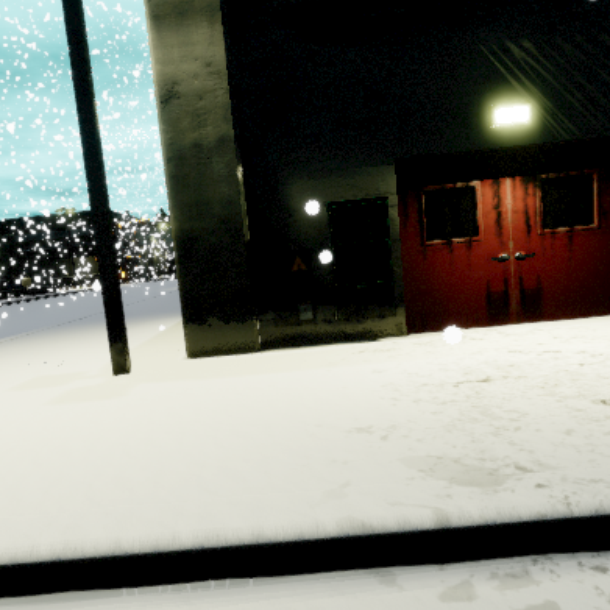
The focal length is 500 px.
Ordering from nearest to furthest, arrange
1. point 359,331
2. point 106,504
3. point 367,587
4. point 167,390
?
point 367,587
point 106,504
point 167,390
point 359,331

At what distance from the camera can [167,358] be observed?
6831 mm

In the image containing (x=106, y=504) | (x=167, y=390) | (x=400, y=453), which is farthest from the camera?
(x=167, y=390)

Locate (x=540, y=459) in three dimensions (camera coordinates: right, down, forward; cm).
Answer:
(126, 83, 274)

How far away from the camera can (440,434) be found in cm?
321

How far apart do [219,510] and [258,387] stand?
2.42 meters

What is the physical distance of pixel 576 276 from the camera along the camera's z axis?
276 inches

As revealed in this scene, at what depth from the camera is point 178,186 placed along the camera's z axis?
639 cm

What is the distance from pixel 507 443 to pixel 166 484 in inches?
78.4

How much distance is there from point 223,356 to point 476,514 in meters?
4.72

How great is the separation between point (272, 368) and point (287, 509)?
10.7ft

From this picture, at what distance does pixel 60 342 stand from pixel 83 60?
5935 millimetres

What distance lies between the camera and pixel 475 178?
6847mm

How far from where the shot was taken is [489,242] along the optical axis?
6933 mm

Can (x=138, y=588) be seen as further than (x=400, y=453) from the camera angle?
No

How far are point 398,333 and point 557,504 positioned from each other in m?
4.69

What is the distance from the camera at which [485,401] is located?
3815mm

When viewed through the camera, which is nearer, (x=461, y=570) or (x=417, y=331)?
(x=461, y=570)

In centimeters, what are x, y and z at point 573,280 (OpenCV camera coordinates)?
(364, -32, 702)

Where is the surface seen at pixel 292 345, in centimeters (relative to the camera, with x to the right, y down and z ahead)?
(-18, 57, 685)

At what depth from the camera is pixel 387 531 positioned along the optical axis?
219 cm

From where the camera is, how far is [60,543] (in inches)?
85.0
